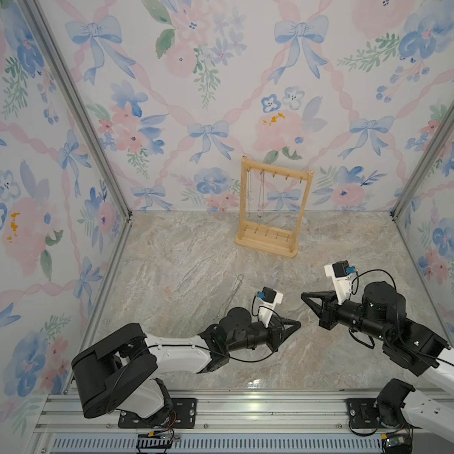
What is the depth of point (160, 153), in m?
1.046
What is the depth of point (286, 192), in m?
1.190
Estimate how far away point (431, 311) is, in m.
0.970
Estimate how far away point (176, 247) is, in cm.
112.1
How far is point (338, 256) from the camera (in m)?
1.092
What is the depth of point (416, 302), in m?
0.971
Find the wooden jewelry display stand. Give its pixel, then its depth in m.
(256, 237), 1.107 m
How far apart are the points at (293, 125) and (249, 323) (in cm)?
68.5
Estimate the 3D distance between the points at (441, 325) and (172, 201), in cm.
112.3
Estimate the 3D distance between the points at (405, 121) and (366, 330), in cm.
74.8
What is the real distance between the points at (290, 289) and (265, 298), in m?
0.325
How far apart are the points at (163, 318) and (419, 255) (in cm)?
99.5
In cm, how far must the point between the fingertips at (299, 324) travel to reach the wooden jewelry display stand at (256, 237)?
43.9
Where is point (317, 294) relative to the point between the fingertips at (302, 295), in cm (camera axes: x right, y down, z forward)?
2.7, -1.1, -4.4
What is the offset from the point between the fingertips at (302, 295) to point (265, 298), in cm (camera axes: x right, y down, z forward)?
-9.3, 0.6, -0.7
